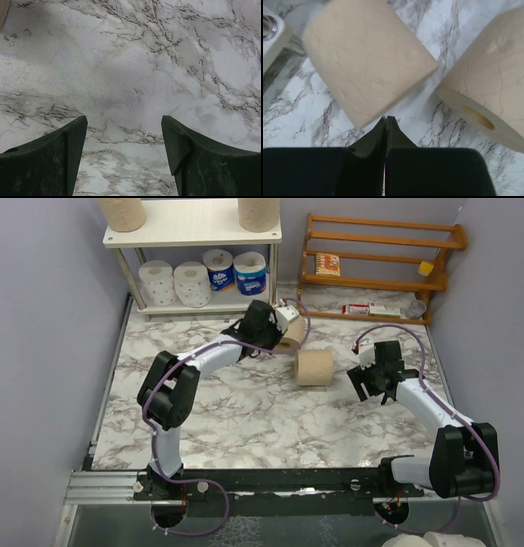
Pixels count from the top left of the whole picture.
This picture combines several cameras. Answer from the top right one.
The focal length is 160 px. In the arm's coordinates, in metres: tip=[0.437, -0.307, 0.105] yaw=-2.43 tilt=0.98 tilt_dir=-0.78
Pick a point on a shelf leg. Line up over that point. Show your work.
Shelf leg: pixel (271, 28)
Going straight down, the gripper lands at: (396, 118)
Error right in the image ≈ -0.140 m
Error up in the image ≈ 0.107 m
Image right, in the arm's axes = (cos(yaw), sin(yaw)) = (cos(-2.43), sin(-2.43)) = (-0.757, -0.653)
Image up, in the arm's axes = (-sin(yaw), cos(yaw)) = (0.653, -0.757)
Move = error right × image right + error up × image up = -0.140 × (-0.757, -0.653) + 0.107 × (0.653, -0.757) = (0.176, 0.010) m
Target = tip + move = (0.437, -0.307) + (0.176, 0.010) = (0.613, -0.297) m
Distance to move = √(0.176² + 0.010²) = 0.176 m
Lined up to begin with (within 0.02 m)? 0.176 ≥ 0.02, so no
